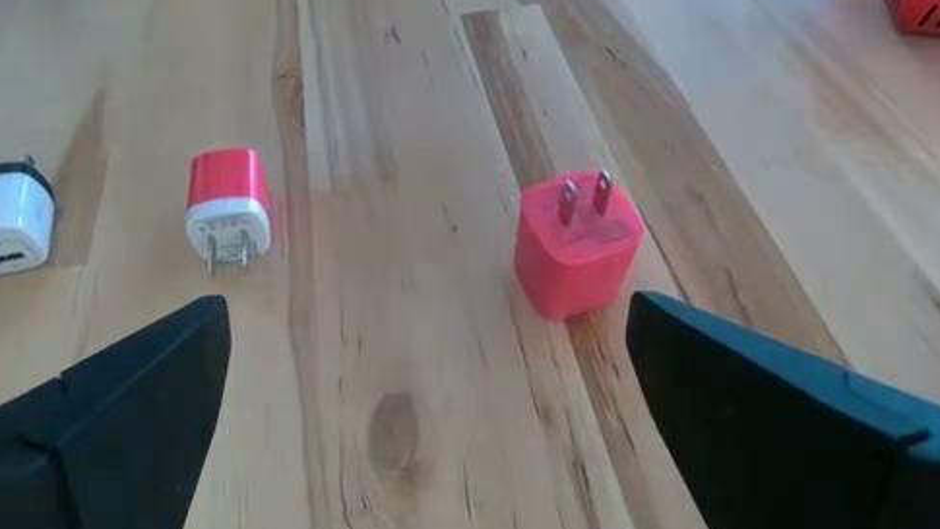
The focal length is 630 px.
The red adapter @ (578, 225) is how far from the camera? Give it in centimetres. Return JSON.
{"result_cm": 20.4}

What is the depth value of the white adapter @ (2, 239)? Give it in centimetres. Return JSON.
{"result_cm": 24.3}

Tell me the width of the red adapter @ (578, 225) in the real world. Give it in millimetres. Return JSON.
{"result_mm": 46}

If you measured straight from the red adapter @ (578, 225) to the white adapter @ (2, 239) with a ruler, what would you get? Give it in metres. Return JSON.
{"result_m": 0.216}

